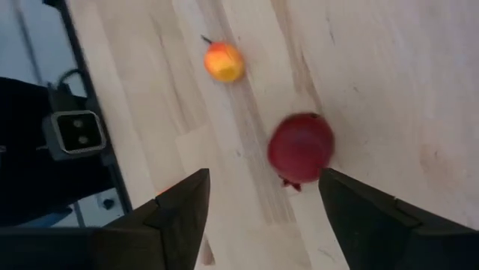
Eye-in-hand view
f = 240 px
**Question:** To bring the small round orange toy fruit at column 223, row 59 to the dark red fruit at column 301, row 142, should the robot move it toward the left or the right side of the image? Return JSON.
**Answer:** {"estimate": "right"}

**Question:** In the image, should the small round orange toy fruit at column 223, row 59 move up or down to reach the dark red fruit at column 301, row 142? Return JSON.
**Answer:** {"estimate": "down"}

